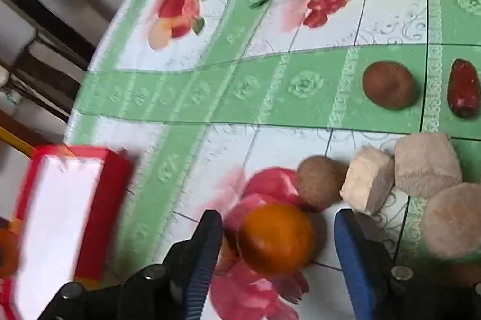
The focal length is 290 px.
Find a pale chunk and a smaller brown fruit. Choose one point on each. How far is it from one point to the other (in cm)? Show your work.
Pale chunk: at (367, 186), depth: about 10.6 cm
Smaller brown fruit: at (320, 177), depth: about 12.2 cm
Offset in the image plane: about 1.6 cm
Depth offset = 12.2 - 10.6 = 1.6 cm
Total distance = sqrt(offset in the image plane^2 + depth offset^2) = sqrt(1.6^2 + 1.6^2) = 2.3 cm
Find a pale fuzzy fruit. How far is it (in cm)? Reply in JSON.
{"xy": [428, 167], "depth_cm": 9.5}
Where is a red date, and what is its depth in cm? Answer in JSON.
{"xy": [462, 81], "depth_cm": 10.9}
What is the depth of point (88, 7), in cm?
144.2
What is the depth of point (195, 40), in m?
0.282
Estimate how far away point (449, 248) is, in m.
0.078
